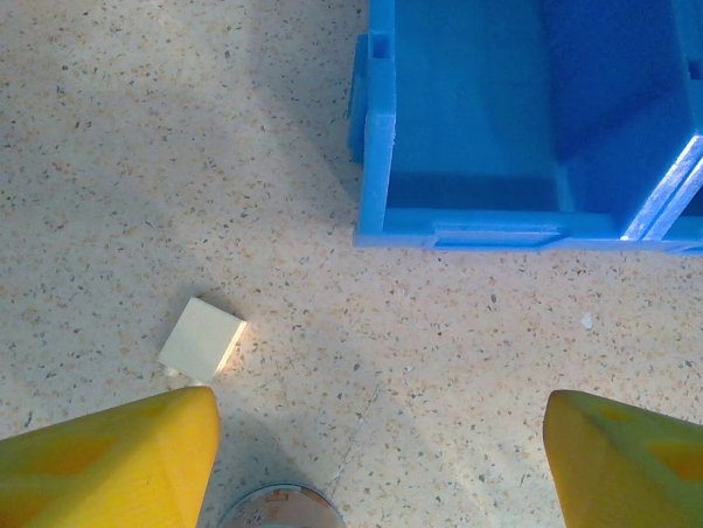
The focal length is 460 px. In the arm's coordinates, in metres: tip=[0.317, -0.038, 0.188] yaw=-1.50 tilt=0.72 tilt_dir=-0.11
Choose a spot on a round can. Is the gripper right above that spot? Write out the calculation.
Round can: pixel (280, 507)
Spot straight below the gripper: (335, 376)
Error right in the picture ≈ -0.026 m
Error up in the picture ≈ -0.059 m
Picture right, in the arm's axes = (cos(yaw), sin(yaw)) = (cos(-1.50), sin(-1.50)) = (0.071, -0.997)
Picture up, in the arm's axes = (-sin(yaw), cos(yaw)) = (0.997, 0.071)
Move = error right × picture right + error up × picture up = -0.026 × (0.071, -0.997) + (-0.059) × (0.997, 0.071) = (-0.061, 0.022) m
New position = tip + move = (0.317, -0.038) + (-0.061, 0.022) = (0.256, -0.016) m
Length of the move = √((-0.061)² + 0.022²) = 0.065 m
Lined up (within 0.02 m)? 0.065 ≥ 0.02, so no
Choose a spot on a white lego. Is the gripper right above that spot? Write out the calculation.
White lego: pixel (201, 339)
Spot straight below the gripper: (335, 376)
Error right in the picture ≈ -0.073 m
Error up in the picture ≈ 0.020 m
Picture right, in the arm's axes = (cos(yaw), sin(yaw)) = (cos(-1.50), sin(-1.50)) = (0.071, -0.997)
Picture up, in the arm's axes = (-sin(yaw), cos(yaw)) = (0.997, 0.071)
Move = error right × picture right + error up × picture up = -0.073 × (0.071, -0.997) + 0.020 × (0.997, 0.071) = (0.015, 0.074) m
New position = tip + move = (0.317, -0.038) + (0.015, 0.074) = (0.332, 0.036) m
Length of the move = √(0.015² + 0.074²) = 0.076 m
Lined up (within 0.02 m)? 0.076 ≥ 0.02, so no
